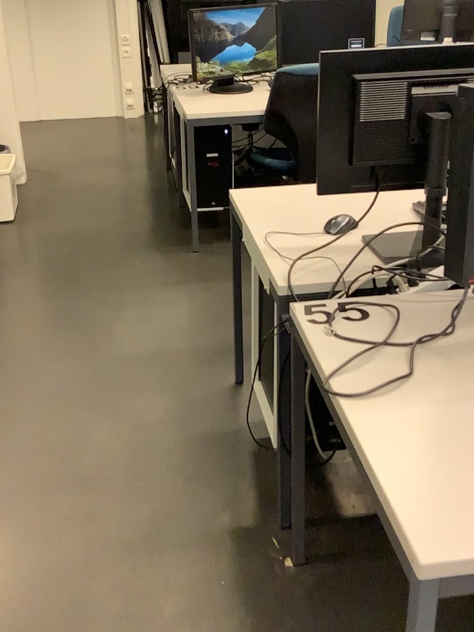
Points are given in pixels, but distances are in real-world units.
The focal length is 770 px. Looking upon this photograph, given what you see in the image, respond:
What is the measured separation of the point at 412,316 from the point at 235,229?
3.68 feet

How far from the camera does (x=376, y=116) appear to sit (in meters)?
1.85

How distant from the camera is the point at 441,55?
1.81 meters

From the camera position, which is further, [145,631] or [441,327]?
[145,631]

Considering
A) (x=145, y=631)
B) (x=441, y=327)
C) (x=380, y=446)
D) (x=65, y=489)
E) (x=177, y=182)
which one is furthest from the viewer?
(x=177, y=182)

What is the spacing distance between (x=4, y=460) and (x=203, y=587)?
2.71 feet

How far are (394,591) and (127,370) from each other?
1345mm

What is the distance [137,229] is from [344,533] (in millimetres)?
2527

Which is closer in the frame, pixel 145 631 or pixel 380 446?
pixel 380 446

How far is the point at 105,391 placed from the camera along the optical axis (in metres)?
2.79

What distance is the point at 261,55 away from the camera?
4.17 meters

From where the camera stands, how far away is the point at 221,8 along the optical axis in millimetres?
3995

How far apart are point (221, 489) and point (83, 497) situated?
1.31 feet

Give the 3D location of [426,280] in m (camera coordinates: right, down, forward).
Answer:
(0.44, -0.08, 1.79)

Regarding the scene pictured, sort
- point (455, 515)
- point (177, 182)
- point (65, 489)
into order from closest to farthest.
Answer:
point (455, 515)
point (65, 489)
point (177, 182)

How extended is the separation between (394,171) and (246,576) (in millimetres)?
1084

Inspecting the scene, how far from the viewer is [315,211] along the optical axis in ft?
7.46

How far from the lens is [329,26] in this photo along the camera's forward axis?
4.19 m

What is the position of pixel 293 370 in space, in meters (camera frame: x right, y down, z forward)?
(0.14, 0.13, 1.87)

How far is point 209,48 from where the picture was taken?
160 inches

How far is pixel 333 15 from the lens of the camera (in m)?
4.19

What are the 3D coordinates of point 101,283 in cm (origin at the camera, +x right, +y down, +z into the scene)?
(-64, -15, 364)
